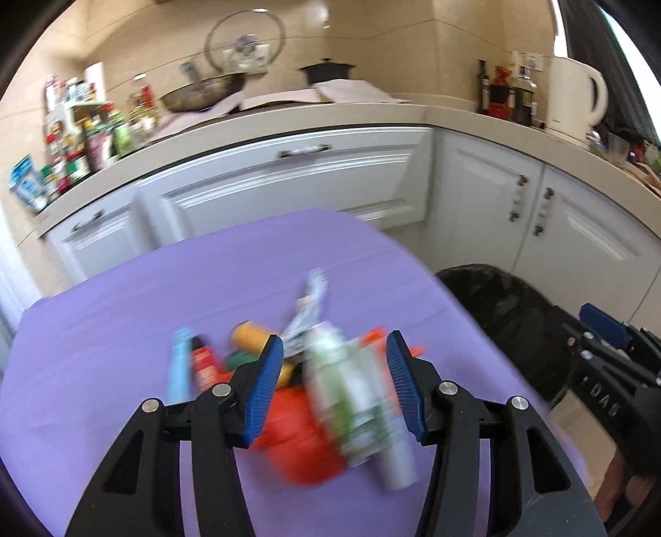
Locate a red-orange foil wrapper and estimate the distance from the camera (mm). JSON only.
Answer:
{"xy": [301, 445], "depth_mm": 110}

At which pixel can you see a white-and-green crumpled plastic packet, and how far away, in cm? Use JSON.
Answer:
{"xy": [351, 396], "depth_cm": 12.8}

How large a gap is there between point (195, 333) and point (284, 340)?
0.106m

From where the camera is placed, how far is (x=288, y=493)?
0.114 meters

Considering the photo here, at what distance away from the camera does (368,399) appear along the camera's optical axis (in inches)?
5.12

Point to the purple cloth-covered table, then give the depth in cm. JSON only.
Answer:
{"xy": [123, 289], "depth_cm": 27.6}

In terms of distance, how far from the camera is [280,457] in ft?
0.343

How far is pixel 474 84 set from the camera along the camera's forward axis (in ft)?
2.042

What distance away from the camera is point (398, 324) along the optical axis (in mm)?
214

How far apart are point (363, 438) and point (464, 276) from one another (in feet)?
1.153

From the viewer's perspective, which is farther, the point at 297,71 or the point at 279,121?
the point at 297,71

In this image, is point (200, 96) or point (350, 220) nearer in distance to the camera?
point (350, 220)

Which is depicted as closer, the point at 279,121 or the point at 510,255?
the point at 279,121

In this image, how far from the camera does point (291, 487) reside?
11.7cm

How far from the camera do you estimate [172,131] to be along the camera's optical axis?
0.463 meters

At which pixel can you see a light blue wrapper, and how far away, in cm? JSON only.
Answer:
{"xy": [179, 364], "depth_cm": 17.9}

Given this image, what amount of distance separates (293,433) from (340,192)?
587mm

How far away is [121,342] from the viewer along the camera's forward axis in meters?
0.205

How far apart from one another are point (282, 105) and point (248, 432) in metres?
0.655

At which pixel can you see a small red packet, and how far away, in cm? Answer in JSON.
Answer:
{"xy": [205, 365], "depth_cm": 17.2}

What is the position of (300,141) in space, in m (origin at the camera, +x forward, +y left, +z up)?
(0.502, 0.073, 0.301)

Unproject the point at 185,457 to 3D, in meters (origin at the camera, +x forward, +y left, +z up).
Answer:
(0.126, 0.108, -0.130)

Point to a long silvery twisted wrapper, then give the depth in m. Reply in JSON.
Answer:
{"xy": [307, 305], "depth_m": 0.216}
